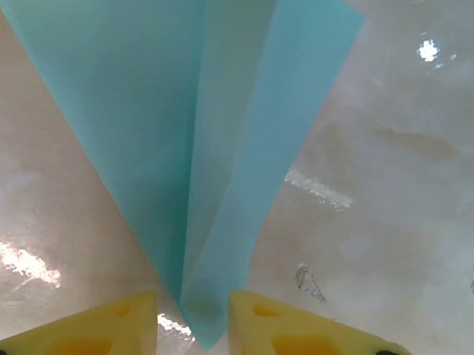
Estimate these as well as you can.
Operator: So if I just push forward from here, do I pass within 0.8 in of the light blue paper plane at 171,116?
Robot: no
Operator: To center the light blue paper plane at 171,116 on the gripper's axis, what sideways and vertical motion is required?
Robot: It's 0.5 cm left and 4.1 cm up.
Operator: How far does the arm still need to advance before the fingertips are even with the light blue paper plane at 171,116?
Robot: 2.1 cm or so.
